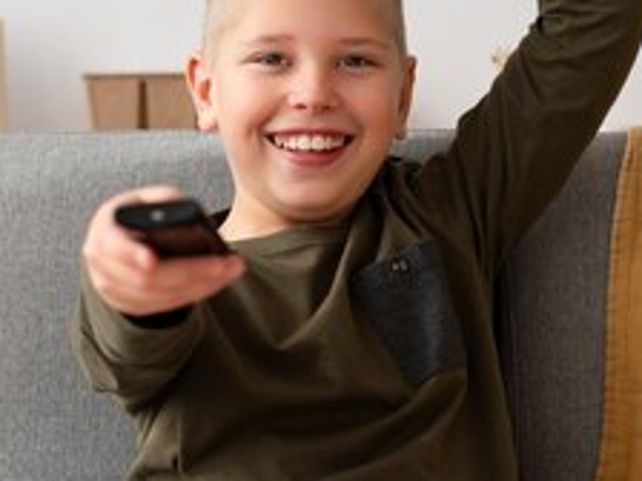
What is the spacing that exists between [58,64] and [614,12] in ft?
4.91

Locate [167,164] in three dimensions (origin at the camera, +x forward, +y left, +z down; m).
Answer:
(1.87, 0.13, -0.07)

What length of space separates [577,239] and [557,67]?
17cm

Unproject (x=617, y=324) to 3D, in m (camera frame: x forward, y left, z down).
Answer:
(1.81, -0.25, 0.07)

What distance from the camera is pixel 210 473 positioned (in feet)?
5.32

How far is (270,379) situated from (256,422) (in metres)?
0.03

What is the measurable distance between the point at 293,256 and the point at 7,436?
324 millimetres

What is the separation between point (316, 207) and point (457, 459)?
223 mm

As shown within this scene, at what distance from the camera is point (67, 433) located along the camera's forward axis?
1810 mm

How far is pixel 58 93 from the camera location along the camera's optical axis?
3.10 meters

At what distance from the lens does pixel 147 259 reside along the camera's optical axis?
4.43 ft

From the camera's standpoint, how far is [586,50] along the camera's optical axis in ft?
5.67

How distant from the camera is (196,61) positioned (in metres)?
1.76

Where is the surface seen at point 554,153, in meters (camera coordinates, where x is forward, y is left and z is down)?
(1.74, -0.19, -0.07)

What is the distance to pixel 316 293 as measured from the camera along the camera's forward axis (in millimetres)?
1658

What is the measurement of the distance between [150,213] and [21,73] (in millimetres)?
1800

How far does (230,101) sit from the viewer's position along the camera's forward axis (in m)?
1.68

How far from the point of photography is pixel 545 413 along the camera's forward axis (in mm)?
1807
